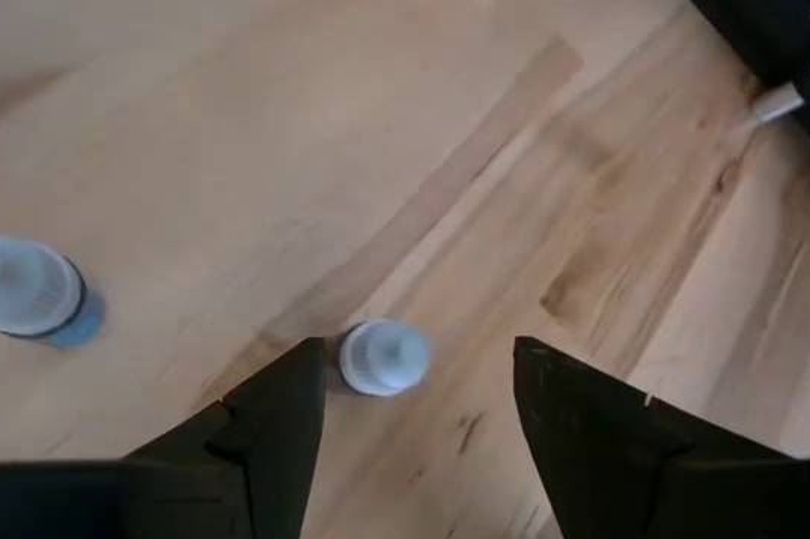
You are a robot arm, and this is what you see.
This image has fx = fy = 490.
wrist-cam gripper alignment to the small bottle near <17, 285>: Left: 7 cm, up: 2 cm
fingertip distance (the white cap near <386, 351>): 1 cm
